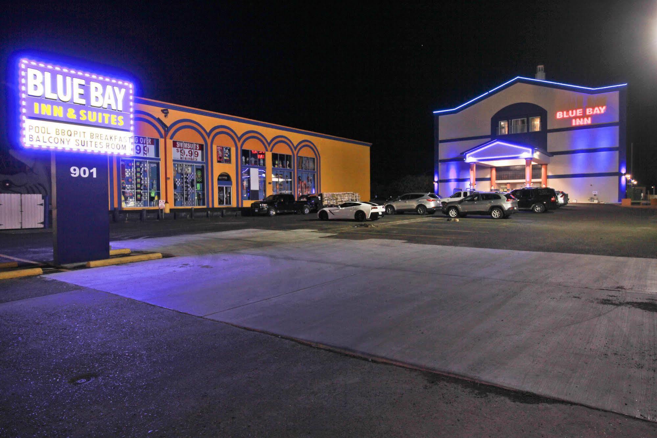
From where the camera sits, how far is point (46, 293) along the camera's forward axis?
819cm

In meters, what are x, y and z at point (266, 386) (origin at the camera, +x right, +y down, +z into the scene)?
(-0.61, 1.62, 4.15)

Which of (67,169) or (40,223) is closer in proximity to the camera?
(67,169)

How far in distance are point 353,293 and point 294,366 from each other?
3.32m

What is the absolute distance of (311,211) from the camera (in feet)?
121

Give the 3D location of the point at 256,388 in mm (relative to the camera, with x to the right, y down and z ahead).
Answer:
(-686, 1625, 4102)

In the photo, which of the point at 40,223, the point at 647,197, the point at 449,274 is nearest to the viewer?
the point at 449,274

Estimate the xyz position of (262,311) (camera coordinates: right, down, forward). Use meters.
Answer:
(-1.05, 1.47, 6.84)

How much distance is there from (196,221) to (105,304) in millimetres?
21574

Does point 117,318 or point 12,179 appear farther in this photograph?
point 12,179

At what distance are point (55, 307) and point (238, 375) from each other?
179 inches

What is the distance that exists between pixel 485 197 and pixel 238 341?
22942 mm

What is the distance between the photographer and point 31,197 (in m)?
23.6

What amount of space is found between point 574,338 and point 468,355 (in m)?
1.57

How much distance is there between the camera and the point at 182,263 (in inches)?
444

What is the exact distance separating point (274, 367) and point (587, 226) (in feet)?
64.0

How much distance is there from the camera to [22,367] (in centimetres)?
471

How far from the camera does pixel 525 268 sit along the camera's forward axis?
9.84 m

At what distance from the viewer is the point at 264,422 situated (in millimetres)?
3469

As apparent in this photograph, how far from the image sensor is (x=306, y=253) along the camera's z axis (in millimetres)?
12820

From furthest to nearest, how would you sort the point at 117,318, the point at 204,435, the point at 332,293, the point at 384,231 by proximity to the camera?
the point at 384,231
the point at 332,293
the point at 117,318
the point at 204,435

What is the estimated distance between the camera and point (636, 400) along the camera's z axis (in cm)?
375

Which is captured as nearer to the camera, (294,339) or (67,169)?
(294,339)
